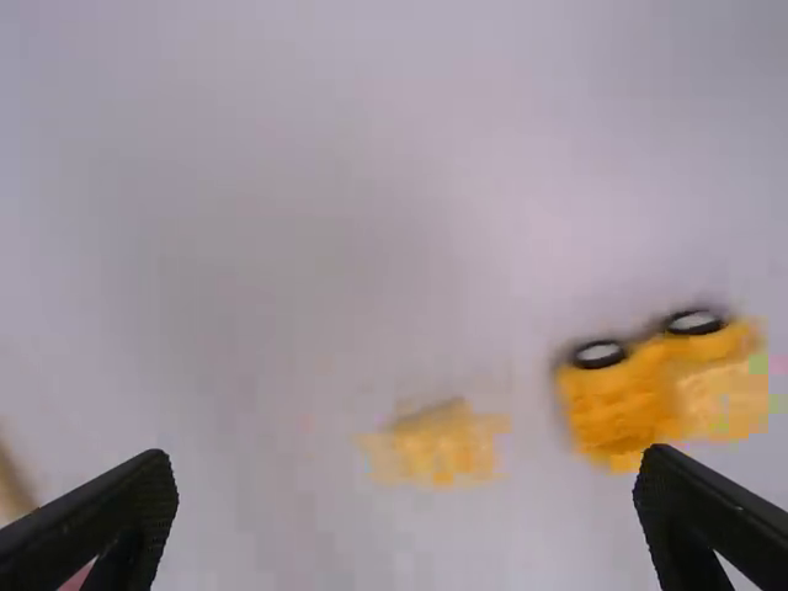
Operator: Say whether the small yellow block seen at column 442, row 447 is less than 20 cm from the pincer tips. Format: JSON
Robot: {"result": true}
